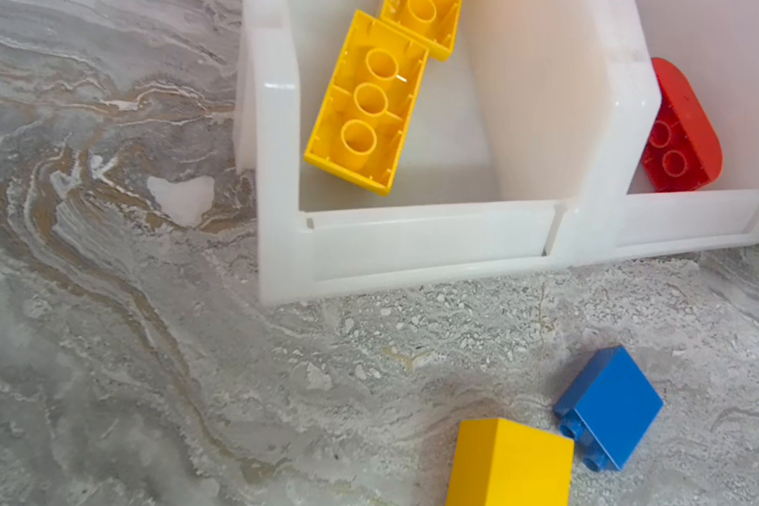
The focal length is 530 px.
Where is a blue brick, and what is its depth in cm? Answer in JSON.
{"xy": [607, 405], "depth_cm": 21.8}
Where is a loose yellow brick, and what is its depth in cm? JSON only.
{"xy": [506, 494], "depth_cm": 17.3}
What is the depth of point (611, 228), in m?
0.206
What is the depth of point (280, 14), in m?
0.129
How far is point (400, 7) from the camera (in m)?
0.225
